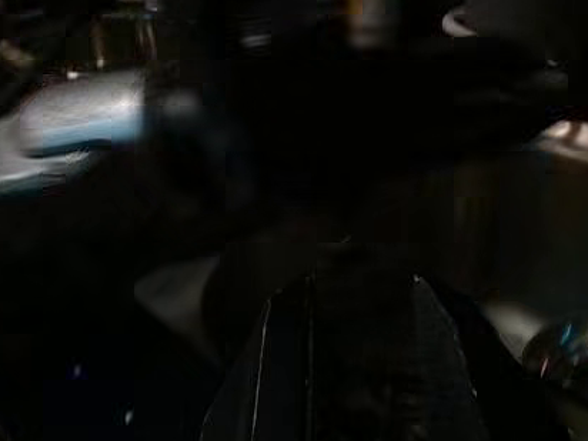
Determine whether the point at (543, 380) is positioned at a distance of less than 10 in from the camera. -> nope
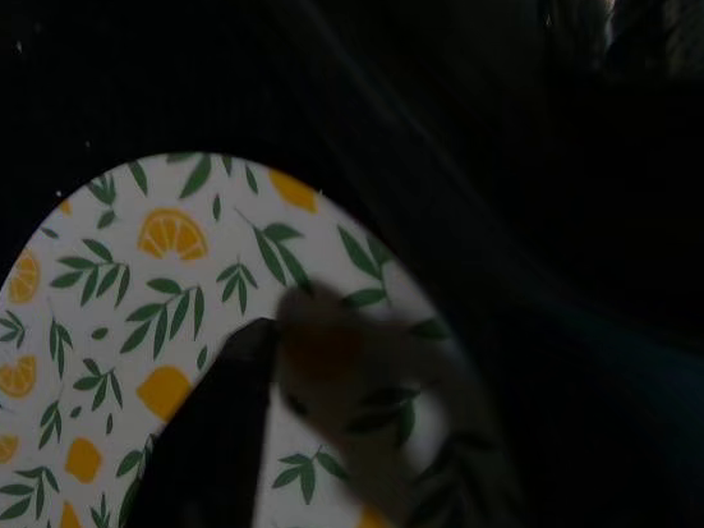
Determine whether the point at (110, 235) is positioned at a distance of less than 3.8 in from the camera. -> nope
